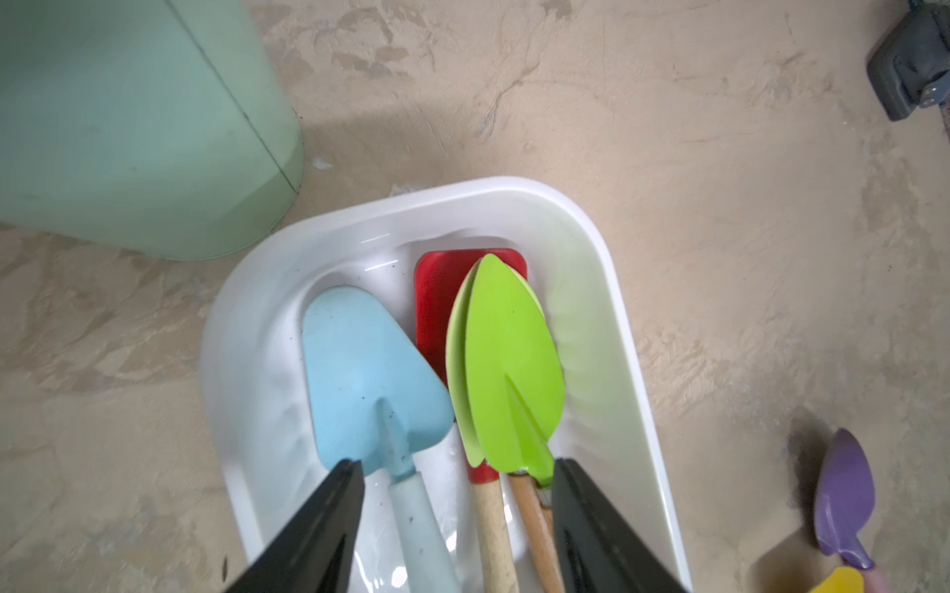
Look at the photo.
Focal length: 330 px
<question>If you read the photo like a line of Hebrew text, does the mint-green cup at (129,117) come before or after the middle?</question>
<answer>after</answer>
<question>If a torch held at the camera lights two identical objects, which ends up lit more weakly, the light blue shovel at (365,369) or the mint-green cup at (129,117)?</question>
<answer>the light blue shovel</answer>
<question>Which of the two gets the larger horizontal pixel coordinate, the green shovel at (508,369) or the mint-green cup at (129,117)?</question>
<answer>the green shovel</answer>
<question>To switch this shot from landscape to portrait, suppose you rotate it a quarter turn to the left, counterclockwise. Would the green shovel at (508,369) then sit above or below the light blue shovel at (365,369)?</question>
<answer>above</answer>
